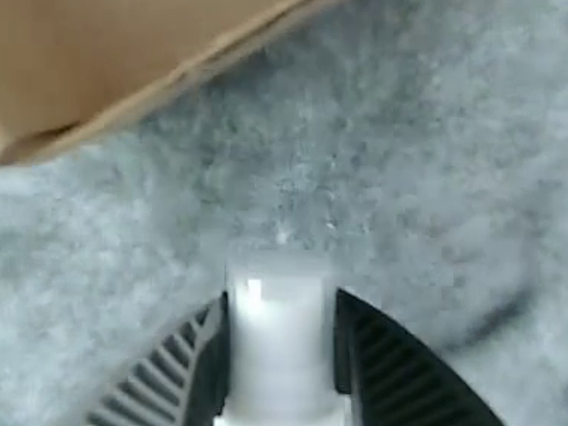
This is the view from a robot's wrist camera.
The surface at (139, 274) has a depth from the camera of 0.161 m.
Along the camera's viewing axis, the surface at (562, 280) is 0.150 m out.
The distance from the camera to the surface at (395, 82) is 0.147 m.
Looking at the surface at (256, 319) and the surface at (98, 45), what sits nearer the lens is the surface at (256, 319).
Along the camera's viewing axis, the surface at (470, 365) is 0.156 m out.
The surface at (421, 103) sits 0.147 m from the camera.
